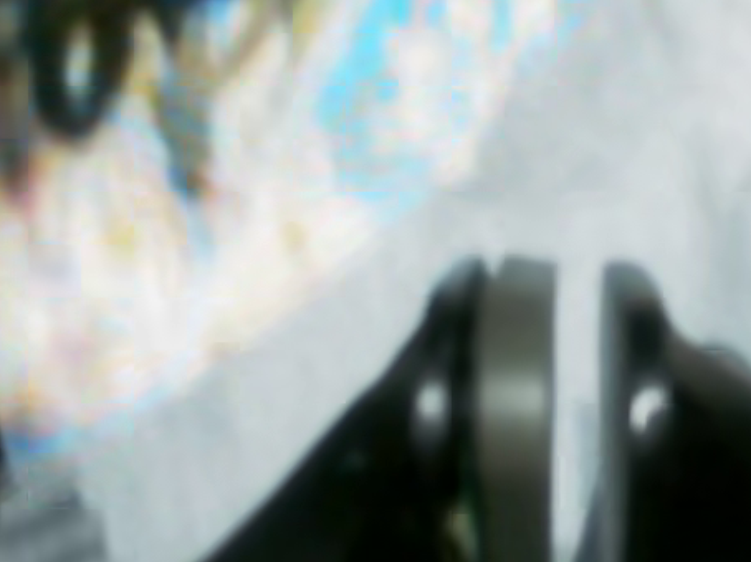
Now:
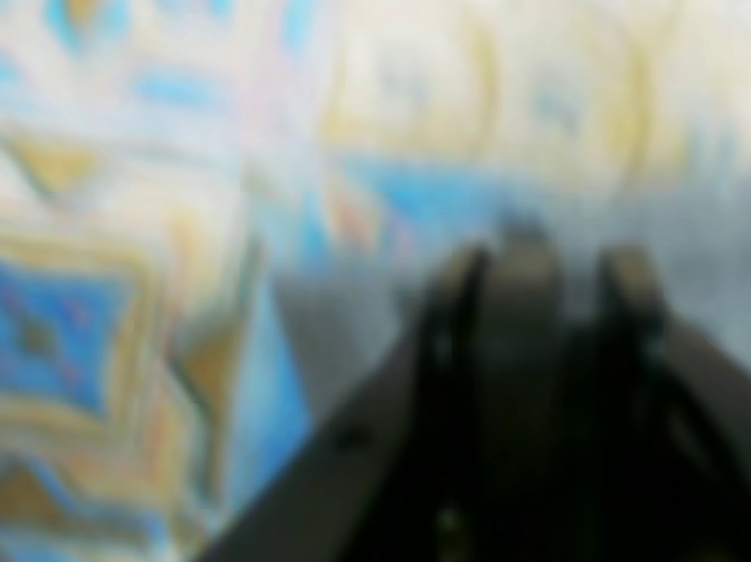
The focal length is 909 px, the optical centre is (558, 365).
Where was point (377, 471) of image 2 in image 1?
on the gripper
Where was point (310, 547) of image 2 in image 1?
on the gripper
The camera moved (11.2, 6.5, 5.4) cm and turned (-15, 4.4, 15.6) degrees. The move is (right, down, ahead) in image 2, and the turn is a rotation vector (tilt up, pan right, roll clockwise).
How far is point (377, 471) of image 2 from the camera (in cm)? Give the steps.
Same point in image 1: it moves with the camera, so can't triangulate
Depth ≈ 8.1 cm
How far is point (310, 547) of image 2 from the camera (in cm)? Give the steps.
Same point in image 1: it moves with the camera, so can't triangulate
Depth ≈ 7.2 cm
